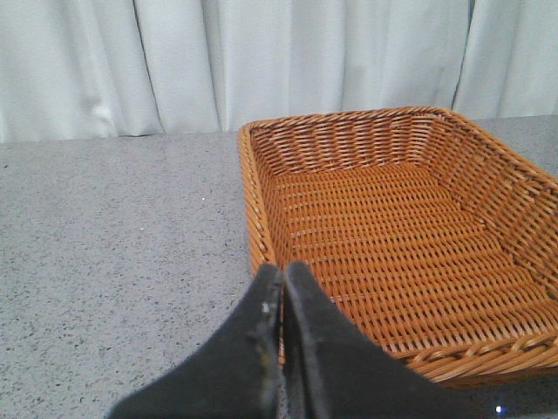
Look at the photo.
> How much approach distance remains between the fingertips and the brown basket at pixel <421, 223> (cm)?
Approximately 25.1 centimeters.
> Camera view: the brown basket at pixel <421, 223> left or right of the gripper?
That's right.
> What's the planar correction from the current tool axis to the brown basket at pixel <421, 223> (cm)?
Move the gripper 13.0 centimeters right and 8.9 centimeters down.
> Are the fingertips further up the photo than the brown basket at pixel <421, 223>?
No.
